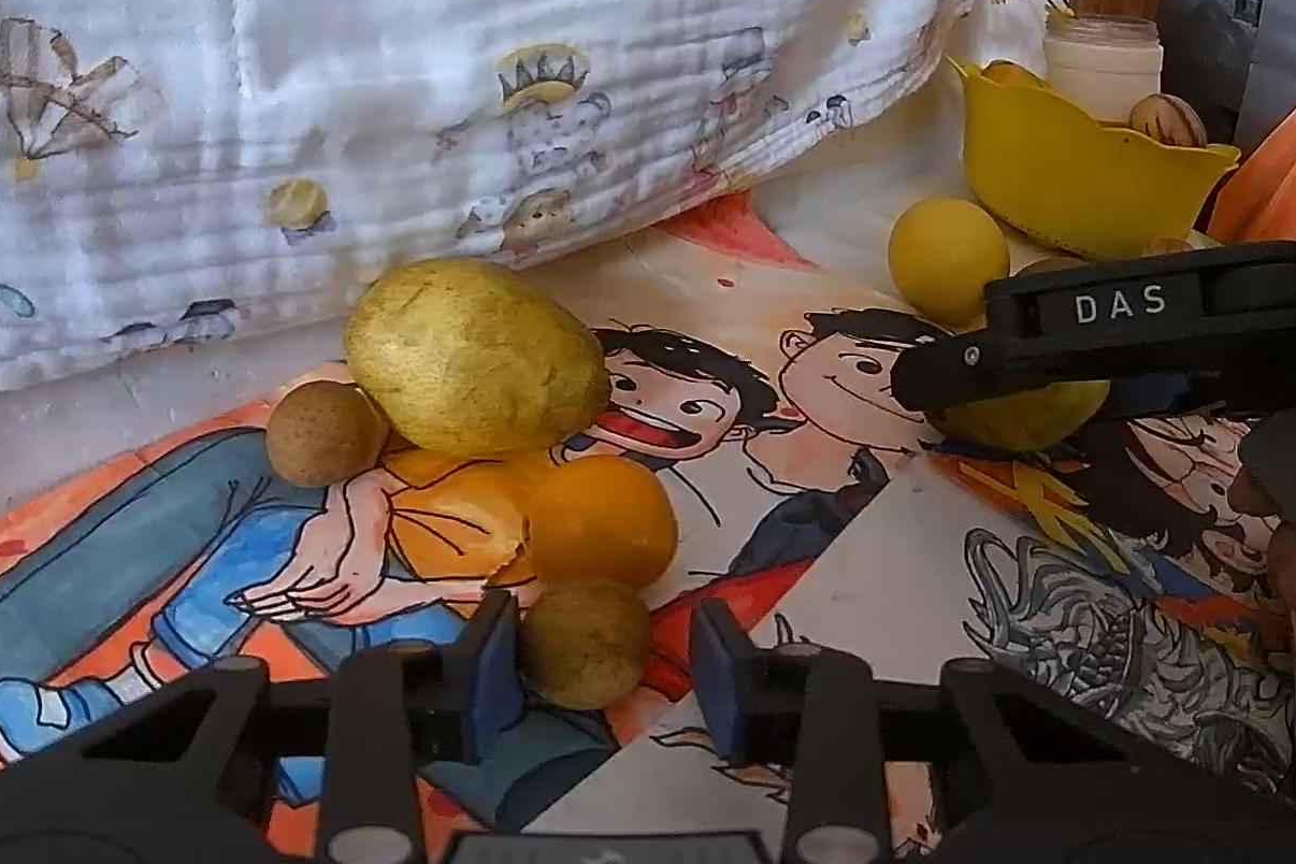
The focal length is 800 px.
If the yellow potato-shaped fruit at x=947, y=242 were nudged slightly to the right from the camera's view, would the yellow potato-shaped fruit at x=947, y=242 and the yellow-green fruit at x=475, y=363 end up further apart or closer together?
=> further apart
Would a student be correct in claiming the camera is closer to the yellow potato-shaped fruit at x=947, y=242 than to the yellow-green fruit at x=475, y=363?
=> no
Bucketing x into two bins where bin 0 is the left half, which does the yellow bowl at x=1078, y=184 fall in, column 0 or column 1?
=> column 1
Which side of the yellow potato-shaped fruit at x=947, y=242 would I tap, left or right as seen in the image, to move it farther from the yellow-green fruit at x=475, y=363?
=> left
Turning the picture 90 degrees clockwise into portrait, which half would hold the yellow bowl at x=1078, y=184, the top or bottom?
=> bottom
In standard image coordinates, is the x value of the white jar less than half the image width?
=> no
